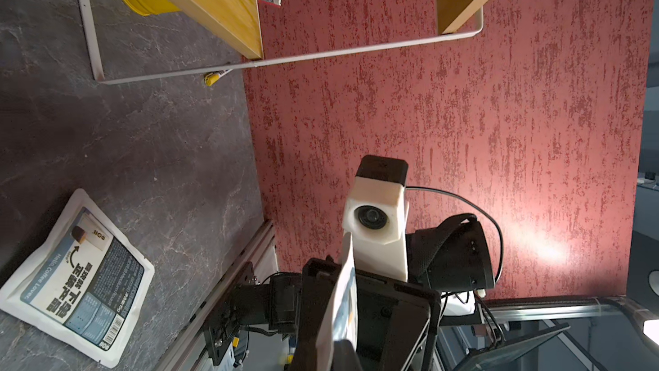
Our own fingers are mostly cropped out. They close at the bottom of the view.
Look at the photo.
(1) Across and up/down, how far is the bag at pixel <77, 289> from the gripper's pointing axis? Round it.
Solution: 0.20 m left, then 0.09 m down
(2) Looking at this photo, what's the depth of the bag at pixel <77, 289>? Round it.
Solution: 0.24 m
